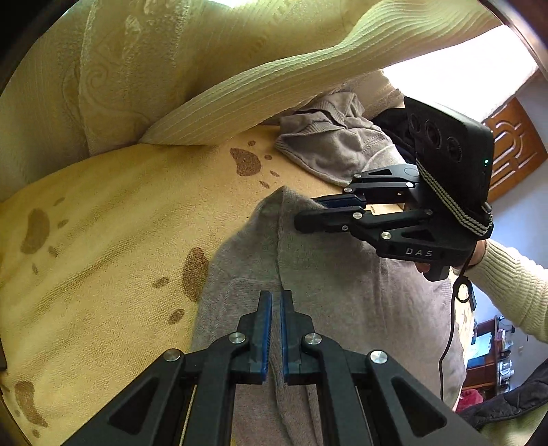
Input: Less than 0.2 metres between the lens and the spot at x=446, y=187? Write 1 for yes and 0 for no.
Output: 1
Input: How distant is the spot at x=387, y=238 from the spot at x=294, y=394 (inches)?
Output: approximately 5.2 inches
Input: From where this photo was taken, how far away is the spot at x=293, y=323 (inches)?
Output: approximately 3.4 inches
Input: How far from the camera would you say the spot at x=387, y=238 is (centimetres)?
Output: approximately 12.6 centimetres
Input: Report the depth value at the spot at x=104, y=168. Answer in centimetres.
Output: approximately 13.5 centimetres
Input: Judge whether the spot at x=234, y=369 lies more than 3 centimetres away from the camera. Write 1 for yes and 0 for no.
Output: 1
